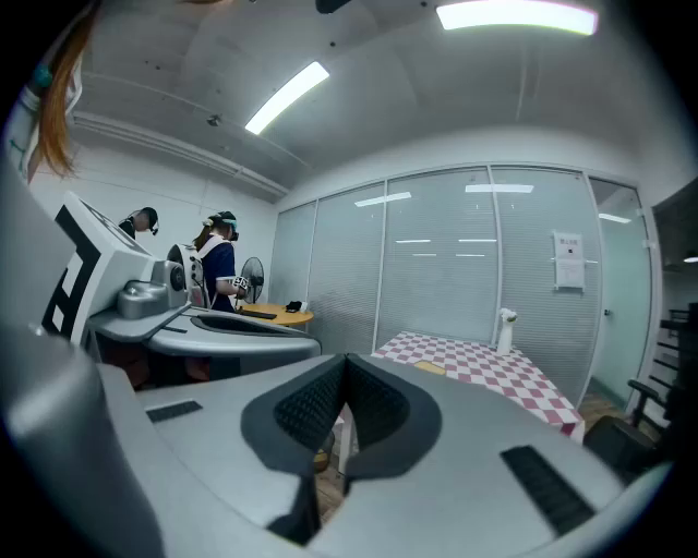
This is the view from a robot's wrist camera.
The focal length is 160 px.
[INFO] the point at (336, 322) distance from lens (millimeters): 1957
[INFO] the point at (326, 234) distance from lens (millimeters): 2181
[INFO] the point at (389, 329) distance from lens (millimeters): 1562
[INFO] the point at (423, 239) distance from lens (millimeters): 1454
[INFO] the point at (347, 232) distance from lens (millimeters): 1982
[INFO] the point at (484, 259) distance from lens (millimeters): 1133
